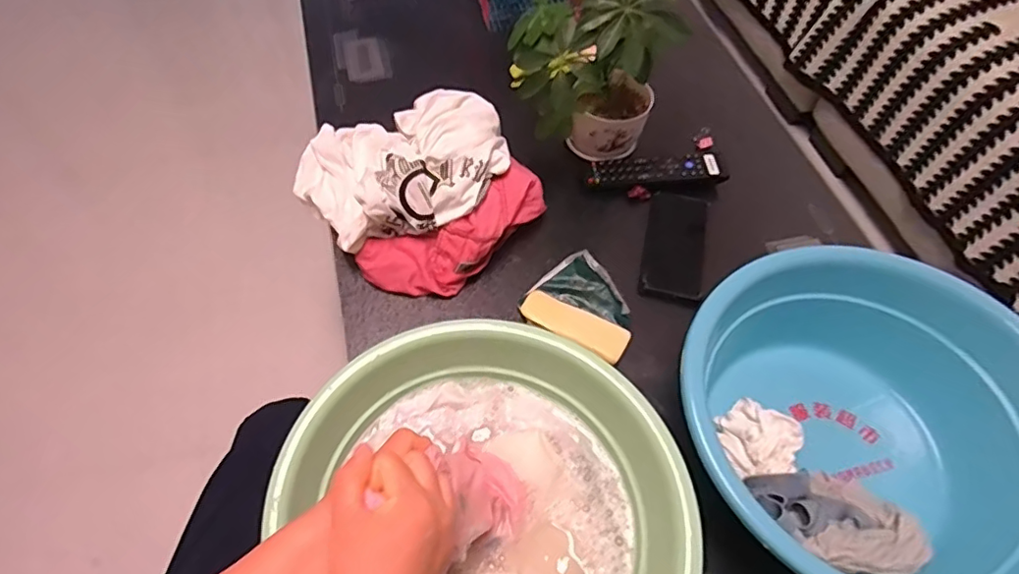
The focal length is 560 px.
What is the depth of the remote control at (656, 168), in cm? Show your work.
Edges: (585, 180), (724, 169)
Actual size across the view ≈ 19.6 cm
Size in pixels = √((724 - 585)² + (180 - 169)²) = 139 px
Depth = focal length · actual size / size in pixels = 560 · 19.6 / 139 = 79.0 cm
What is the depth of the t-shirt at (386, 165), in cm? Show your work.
Edges: (292, 190), (501, 125)
Actual size across the view ≈ 29.3 cm
Size in pixels = √((501 - 292)² + (190 - 125)²) = 219 px
Depth = focal length · actual size / size in pixels = 560 · 29.3 / 219 = 74.9 cm
